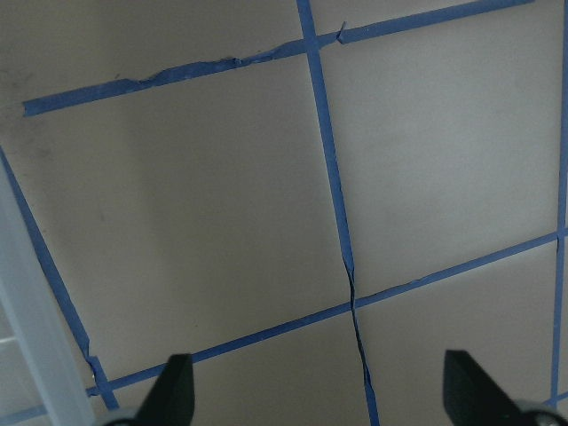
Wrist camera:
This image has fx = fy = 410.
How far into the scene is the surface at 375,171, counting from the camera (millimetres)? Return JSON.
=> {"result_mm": 361}
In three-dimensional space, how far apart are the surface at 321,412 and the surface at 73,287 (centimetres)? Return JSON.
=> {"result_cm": 27.6}
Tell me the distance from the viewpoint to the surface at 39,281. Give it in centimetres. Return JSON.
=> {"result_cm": 32.2}
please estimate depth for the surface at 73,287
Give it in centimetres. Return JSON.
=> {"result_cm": 33.0}
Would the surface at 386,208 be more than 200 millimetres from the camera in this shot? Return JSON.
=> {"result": true}
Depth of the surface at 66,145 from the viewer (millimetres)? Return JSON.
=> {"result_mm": 297}
